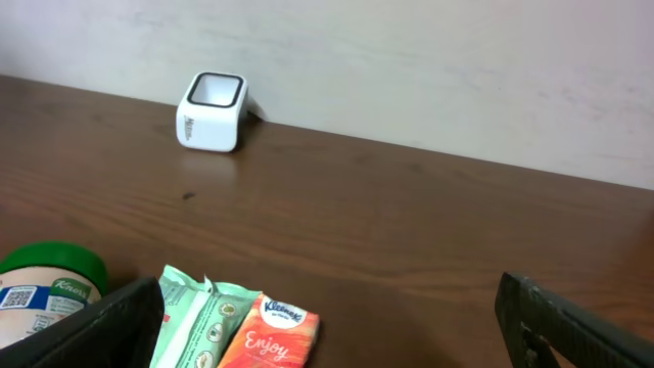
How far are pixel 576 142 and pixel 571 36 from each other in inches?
6.84

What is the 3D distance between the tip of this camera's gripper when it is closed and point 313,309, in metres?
0.20

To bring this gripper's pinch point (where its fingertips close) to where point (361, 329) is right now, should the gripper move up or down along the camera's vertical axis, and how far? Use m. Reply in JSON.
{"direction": "down", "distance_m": 0.087}

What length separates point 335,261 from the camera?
336 millimetres

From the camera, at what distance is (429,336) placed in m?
0.28

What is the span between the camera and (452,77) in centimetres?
52.6

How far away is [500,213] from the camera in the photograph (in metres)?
0.46

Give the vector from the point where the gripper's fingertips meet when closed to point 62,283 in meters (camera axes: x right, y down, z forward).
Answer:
(-0.161, 0.027, 0.108)

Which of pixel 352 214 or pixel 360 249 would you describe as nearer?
pixel 360 249

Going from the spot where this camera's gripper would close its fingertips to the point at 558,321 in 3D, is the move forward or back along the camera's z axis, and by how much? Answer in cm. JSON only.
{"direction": "back", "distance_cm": 2.4}

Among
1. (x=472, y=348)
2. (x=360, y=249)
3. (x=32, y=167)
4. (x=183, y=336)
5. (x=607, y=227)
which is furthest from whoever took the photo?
(x=607, y=227)

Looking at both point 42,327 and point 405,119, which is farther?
point 405,119

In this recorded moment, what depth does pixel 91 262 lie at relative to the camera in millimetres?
231

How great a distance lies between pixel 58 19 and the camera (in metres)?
0.58

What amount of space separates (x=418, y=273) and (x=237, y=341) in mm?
195

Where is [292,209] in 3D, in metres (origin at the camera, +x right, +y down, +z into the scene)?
(-0.038, 0.032, 0.400)

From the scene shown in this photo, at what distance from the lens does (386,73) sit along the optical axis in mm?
539

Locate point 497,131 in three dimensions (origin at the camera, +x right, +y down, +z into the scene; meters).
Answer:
(0.293, -0.087, 0.558)

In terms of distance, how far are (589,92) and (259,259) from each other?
55.4cm

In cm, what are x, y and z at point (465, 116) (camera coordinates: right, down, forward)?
(23.7, -11.1, 55.3)

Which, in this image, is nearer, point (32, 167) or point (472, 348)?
point (472, 348)

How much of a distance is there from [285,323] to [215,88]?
0.39m

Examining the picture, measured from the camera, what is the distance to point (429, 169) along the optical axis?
21.28 inches

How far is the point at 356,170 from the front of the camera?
504 mm

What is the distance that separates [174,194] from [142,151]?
12.4 cm

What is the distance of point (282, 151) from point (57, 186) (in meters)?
0.29

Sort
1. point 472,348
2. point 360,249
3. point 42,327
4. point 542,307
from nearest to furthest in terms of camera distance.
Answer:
1. point 542,307
2. point 42,327
3. point 472,348
4. point 360,249
